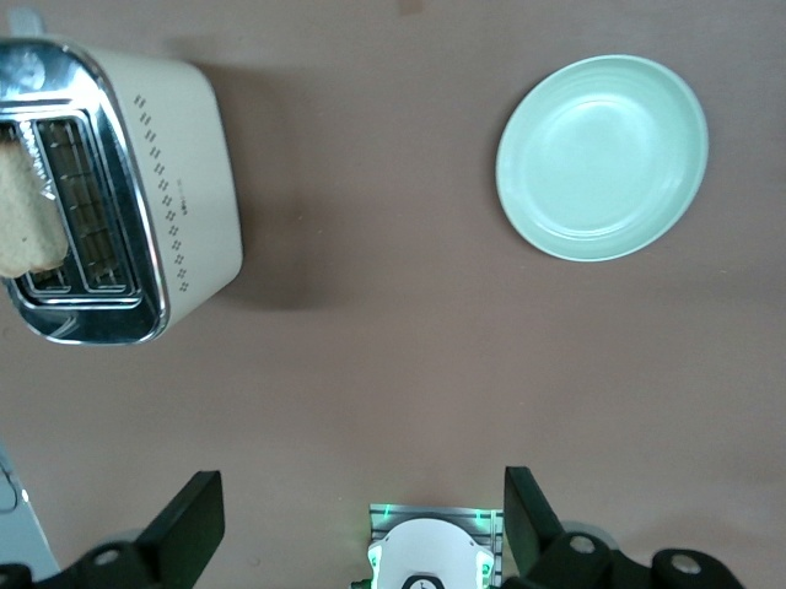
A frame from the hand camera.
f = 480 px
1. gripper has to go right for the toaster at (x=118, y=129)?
no
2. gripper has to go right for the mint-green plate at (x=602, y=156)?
yes
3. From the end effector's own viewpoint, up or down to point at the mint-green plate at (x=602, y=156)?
Nudge it up.
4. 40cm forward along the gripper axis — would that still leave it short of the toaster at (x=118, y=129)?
no
